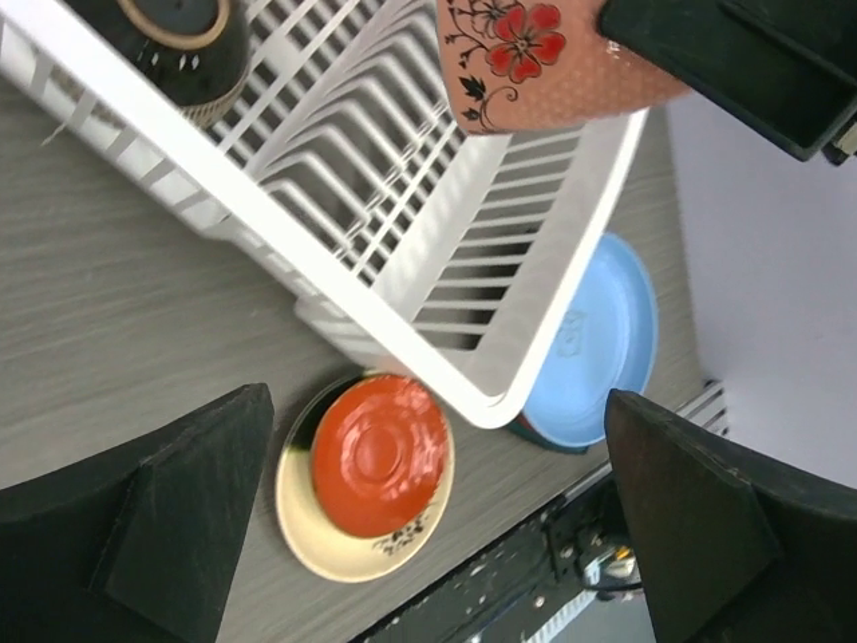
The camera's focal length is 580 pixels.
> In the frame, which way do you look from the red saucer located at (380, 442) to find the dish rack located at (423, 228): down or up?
up
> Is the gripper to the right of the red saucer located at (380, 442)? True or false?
true
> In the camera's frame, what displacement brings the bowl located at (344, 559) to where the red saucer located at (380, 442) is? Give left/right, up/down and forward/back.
right 24 millimetres; up 80 millimetres; forward 15 millimetres
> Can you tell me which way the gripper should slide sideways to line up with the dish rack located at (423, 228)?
left
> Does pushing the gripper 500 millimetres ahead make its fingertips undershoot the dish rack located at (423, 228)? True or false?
false
